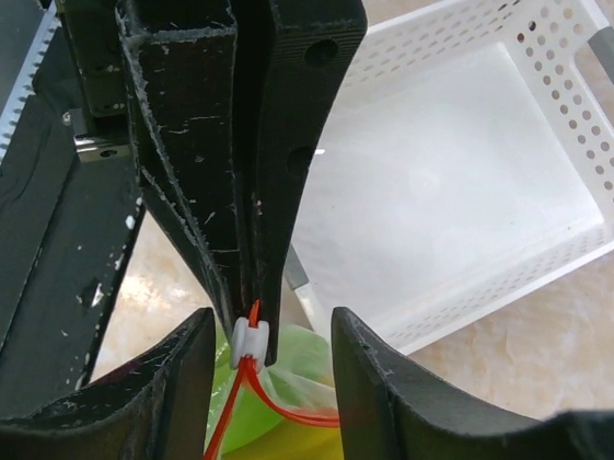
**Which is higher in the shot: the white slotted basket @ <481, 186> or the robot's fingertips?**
The white slotted basket @ <481, 186>.

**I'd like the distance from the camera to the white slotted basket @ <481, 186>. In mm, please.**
404 millimetres.

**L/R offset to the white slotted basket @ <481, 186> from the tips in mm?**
171 millimetres to the right.

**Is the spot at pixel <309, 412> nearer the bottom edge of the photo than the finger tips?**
Yes.

